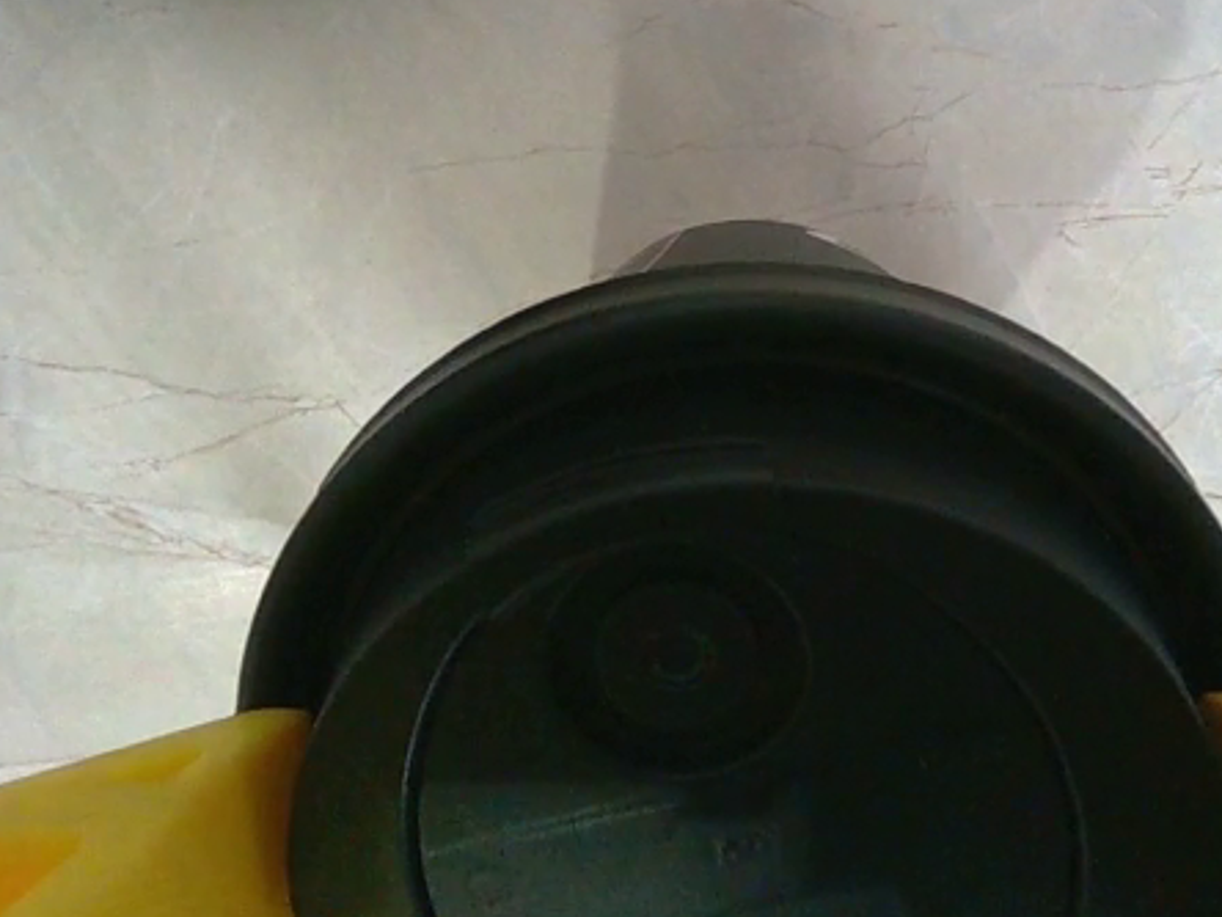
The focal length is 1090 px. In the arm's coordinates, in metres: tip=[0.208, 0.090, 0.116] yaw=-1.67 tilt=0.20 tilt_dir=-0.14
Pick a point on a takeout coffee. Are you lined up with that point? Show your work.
Takeout coffee: pixel (747, 709)
Spot straight below the gripper: (750, 764)
Error right in the picture ≈ 0.000 m
Error up in the picture ≈ 0.011 m
Picture right, in the arm's axes = (cos(yaw), sin(yaw)) = (cos(-1.67), sin(-1.67)) = (-0.099, -0.995)
Picture up, in the arm's axes = (-sin(yaw), cos(yaw)) = (0.995, -0.099)
Move = error right · picture right + error up · picture up = 0.000 · (-0.099, -0.995) + 0.011 · (0.995, -0.099) = (0.011, -0.001) m
Target = tip + move = (0.208, 0.090) + (0.011, -0.001) = (0.219, 0.089) m
Length of the move = √(0.011² + (-0.001)²) = 0.011 m
Lined up (within 0.02 m)? 0.011 < 0.02, so yes
